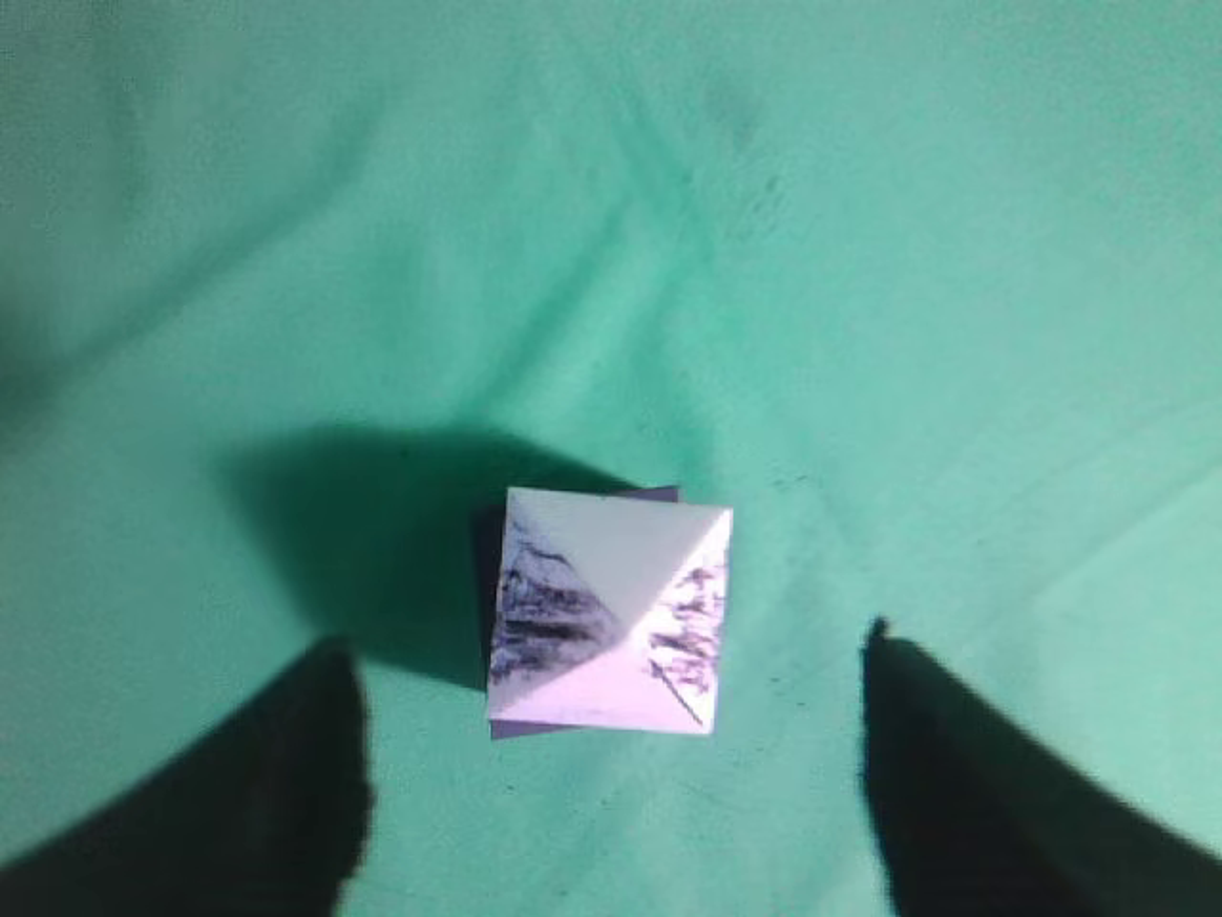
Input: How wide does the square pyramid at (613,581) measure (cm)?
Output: about 5.9 centimeters
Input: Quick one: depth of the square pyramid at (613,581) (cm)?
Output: about 24.0 centimeters
